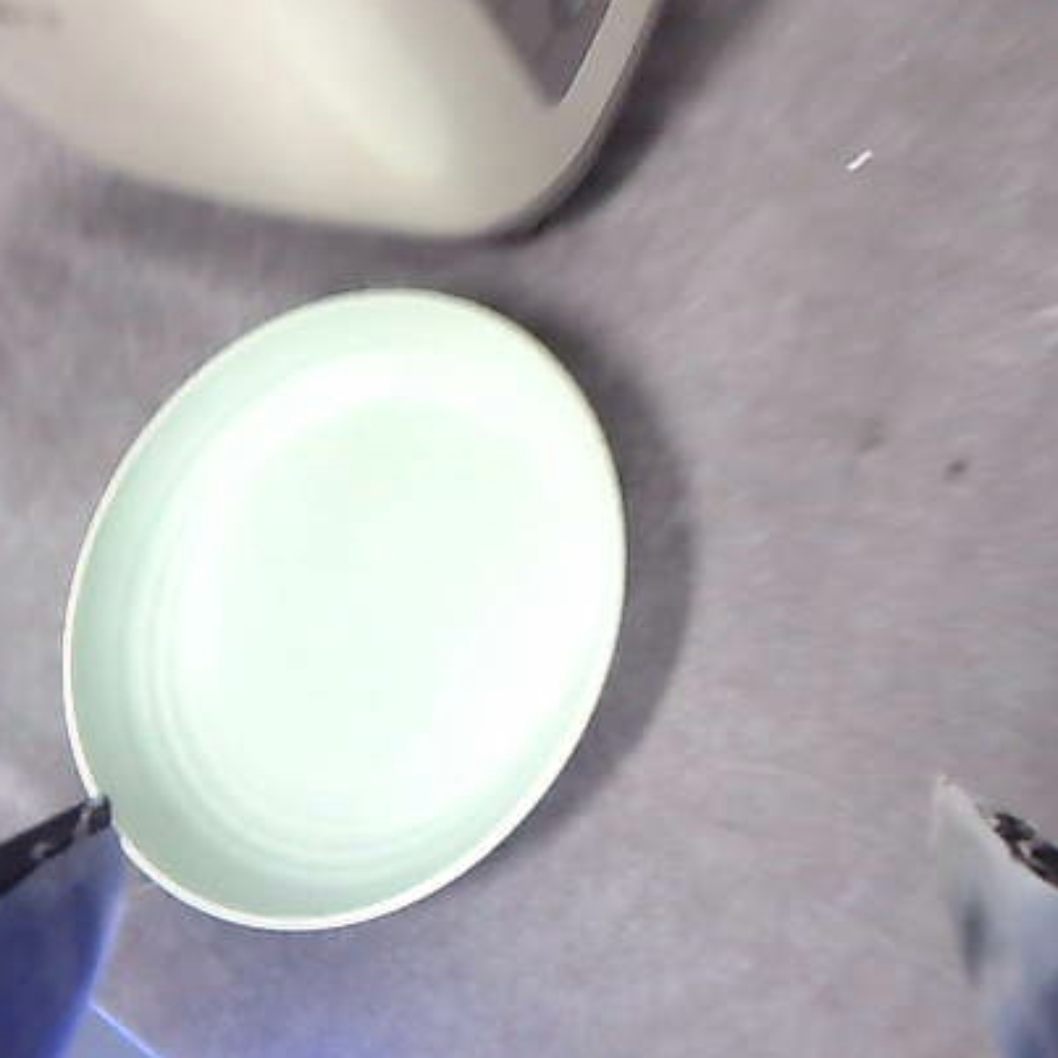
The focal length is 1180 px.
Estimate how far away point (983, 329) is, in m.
0.315
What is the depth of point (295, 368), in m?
0.397
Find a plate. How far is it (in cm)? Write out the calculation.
Location: (347, 610)
Opposite edges: (197, 906), (493, 314)
Size in the image = sqrt((493 - 197)**2 + (906 - 314)**2) = 662 px
Real size ~ 19.6 cm
Depth = focal length * real size / size in the image = 1180 * 19.6 / 662 = 34.9 cm
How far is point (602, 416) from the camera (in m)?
0.360
